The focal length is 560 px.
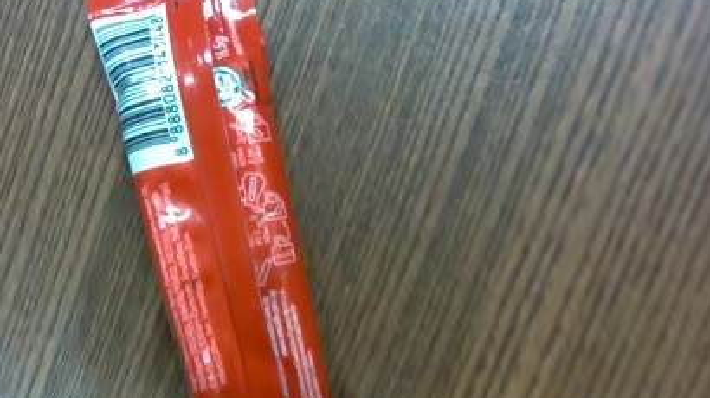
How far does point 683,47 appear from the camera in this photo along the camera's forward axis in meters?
0.121

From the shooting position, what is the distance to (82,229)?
0.112 meters

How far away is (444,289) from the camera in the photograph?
0.118m

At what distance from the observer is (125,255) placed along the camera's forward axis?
0.113 meters

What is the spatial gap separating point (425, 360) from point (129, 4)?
0.305 ft

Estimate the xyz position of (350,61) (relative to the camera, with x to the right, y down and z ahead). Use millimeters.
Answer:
(-1, -28, 117)

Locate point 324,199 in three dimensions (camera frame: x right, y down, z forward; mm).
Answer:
(-7, 0, 116)

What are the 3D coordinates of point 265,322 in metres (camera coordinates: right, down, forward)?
(-0.017, 0.024, 0.105)

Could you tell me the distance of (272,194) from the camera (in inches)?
4.22

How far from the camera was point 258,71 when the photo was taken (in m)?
0.108

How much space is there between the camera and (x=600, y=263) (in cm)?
12.0

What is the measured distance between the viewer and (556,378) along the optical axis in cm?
11.9

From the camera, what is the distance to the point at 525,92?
0.119 metres

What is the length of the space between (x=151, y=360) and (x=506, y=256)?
77 mm

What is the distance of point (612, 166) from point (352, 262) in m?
0.055

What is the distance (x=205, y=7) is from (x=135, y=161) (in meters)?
0.032
